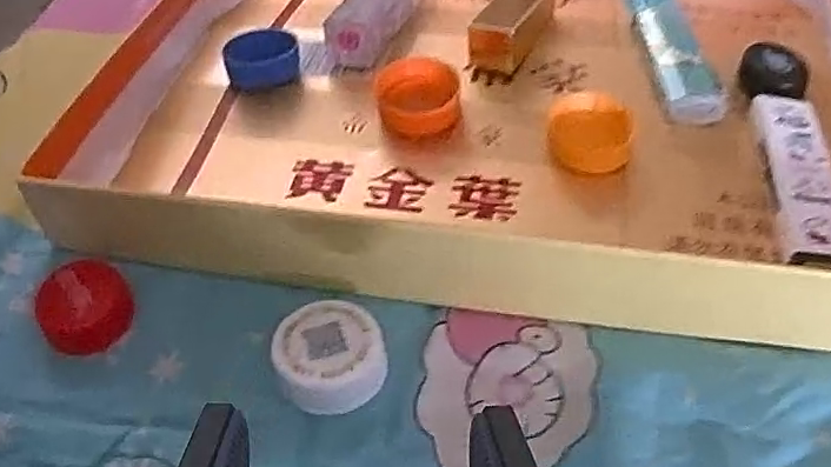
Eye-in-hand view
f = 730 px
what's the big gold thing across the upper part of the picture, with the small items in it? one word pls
Tray
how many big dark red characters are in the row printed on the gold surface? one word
Three
For a two-finger grasp, how wide is the white cap @ (x=330, y=355)? No need to be exact.
Something like 0.03m.
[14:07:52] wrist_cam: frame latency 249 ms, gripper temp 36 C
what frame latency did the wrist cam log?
The logged frame latency was 249 ms.
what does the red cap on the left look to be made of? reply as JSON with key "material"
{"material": "plastic"}
